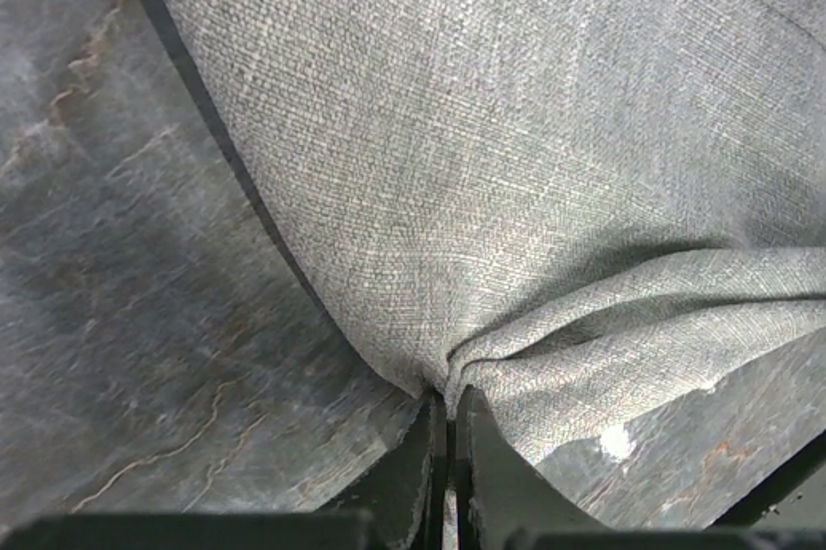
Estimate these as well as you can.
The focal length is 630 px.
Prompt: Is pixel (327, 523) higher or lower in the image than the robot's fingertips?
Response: Lower.

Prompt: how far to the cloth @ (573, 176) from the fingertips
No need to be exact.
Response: Around 60mm.

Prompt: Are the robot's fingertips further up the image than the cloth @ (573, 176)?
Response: No.

